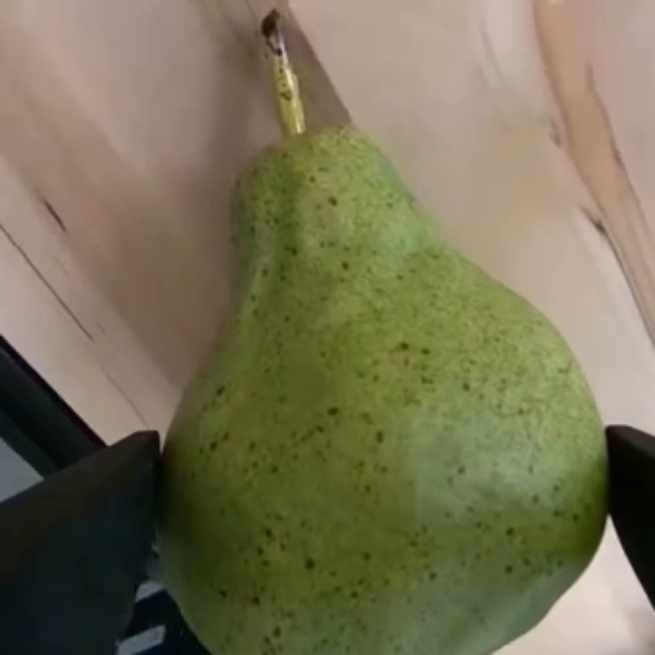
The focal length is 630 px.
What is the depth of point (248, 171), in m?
0.105
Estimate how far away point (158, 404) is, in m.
0.150
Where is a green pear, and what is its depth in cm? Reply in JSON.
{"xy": [375, 423], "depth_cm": 8.3}
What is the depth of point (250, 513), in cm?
8.6
